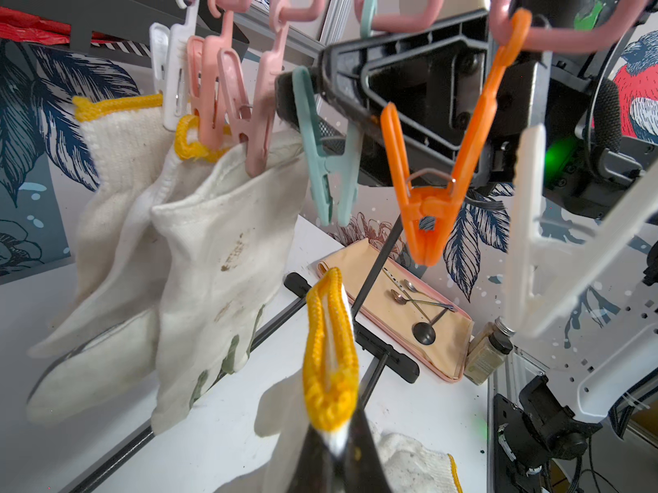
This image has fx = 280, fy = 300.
Q: Taking the surface at (383, 416) as the reference, how far behind it is the surface at (628, 431) in depth?
A: 17.2 centimeters.
Q: Taking the surface at (652, 363) as the reference, how far behind it is the surface at (445, 422) in depth?
A: 14.5 centimeters.
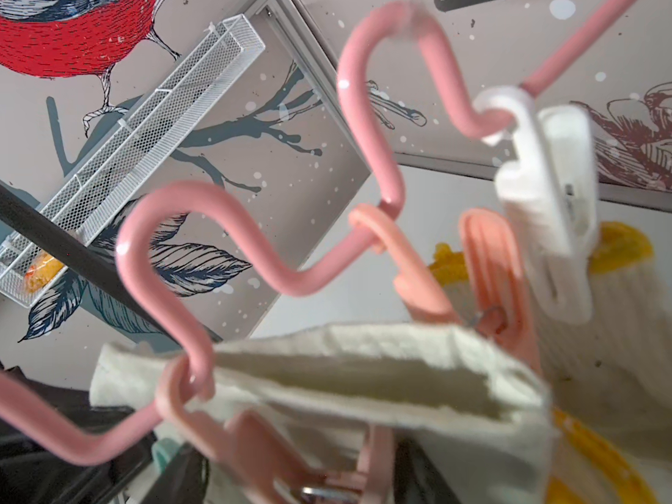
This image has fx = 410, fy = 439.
Q: Taking the surface at (430, 446) as the reference, how far behind it is the surface at (652, 267) in depth?
A: 3.1 centimeters.
Q: Taking the surface at (101, 478) as the reference, how far behind it is the surface at (280, 13) in depth?
A: 52.2 centimeters.
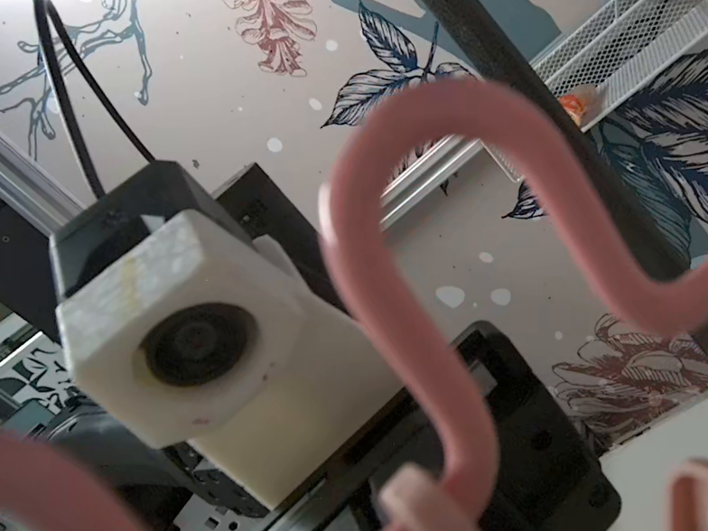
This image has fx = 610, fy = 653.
Q: Taking the surface at (89, 242) as the reference, how far behind it is the surface at (300, 70) in depth?
A: 52.1 centimeters.
